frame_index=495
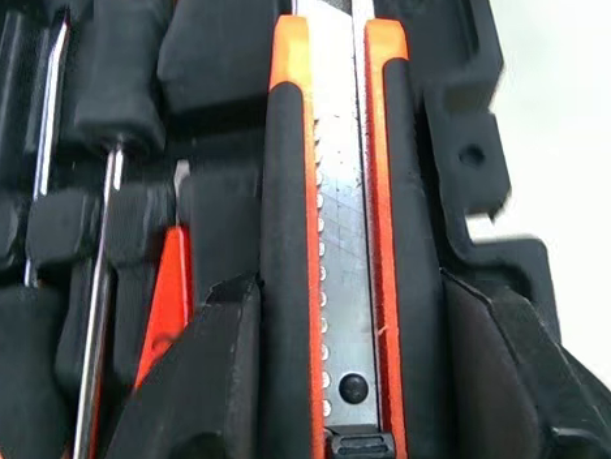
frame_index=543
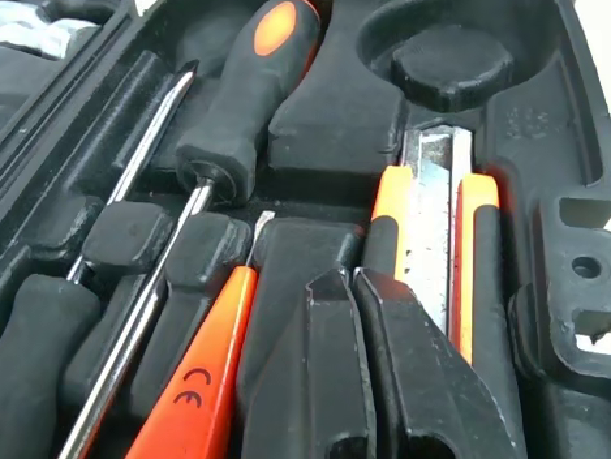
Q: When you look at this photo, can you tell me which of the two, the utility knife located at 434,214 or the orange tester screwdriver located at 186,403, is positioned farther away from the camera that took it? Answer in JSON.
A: {"value": "utility knife"}
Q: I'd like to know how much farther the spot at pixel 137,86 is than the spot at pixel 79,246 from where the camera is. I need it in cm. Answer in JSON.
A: {"value_cm": 3.8}
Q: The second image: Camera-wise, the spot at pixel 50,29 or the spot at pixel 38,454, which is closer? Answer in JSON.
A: {"value": "spot at pixel 38,454"}
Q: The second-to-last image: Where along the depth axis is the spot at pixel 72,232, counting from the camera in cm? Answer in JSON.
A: {"value_cm": 12.2}
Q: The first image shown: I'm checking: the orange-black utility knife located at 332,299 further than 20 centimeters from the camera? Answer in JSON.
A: {"value": false}
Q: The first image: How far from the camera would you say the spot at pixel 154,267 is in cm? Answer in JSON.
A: {"value_cm": 11.8}
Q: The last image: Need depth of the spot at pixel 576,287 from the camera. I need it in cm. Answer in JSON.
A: {"value_cm": 9.1}
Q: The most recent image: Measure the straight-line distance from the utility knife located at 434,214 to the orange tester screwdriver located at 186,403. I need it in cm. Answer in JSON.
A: {"value_cm": 6.9}
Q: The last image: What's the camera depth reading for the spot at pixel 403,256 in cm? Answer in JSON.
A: {"value_cm": 10.9}
